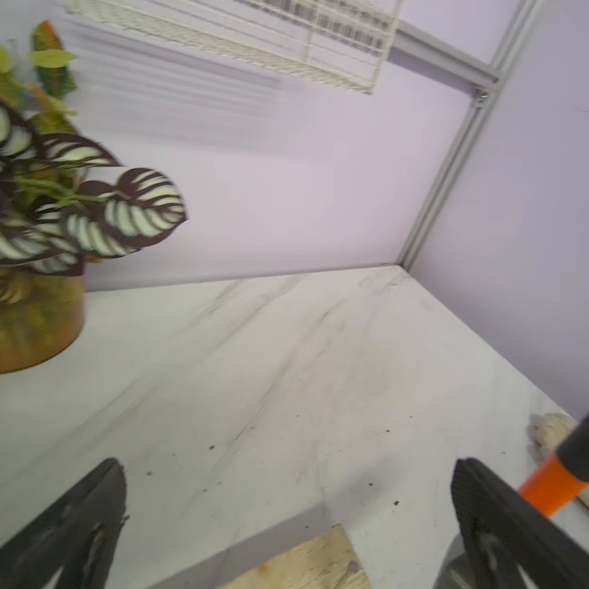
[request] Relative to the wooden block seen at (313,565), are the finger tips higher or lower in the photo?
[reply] higher
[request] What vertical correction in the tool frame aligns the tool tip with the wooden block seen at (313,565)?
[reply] down 20.1 centimetres
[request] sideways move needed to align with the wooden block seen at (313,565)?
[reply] right 1.5 centimetres
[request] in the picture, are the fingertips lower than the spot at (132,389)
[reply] yes
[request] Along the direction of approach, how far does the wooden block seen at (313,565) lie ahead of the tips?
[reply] 7.4 centimetres
